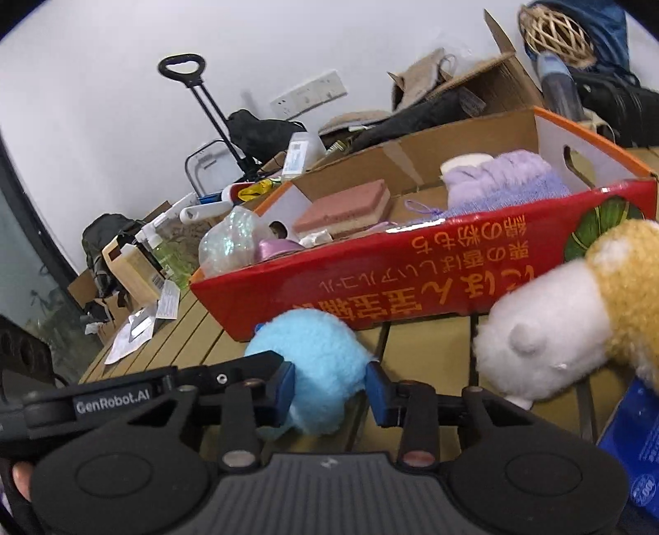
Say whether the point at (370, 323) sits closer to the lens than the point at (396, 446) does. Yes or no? No
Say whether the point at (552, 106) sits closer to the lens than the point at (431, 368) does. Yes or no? No
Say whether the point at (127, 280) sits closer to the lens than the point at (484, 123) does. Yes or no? No
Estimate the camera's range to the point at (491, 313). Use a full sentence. The camera depth at the point at (491, 313) is 13 centimetres.
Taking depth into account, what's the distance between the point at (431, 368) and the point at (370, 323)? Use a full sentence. Measured point to point, the point at (431, 368) and the point at (370, 323) are 5 centimetres apart.
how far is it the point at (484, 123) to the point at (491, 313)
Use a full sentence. A straight line from the point at (484, 123) to the point at (491, 313) would be 26 centimetres long.
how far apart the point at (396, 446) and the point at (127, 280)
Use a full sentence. The distance separating the point at (396, 446) and the point at (127, 280) is roughly 55 centimetres.
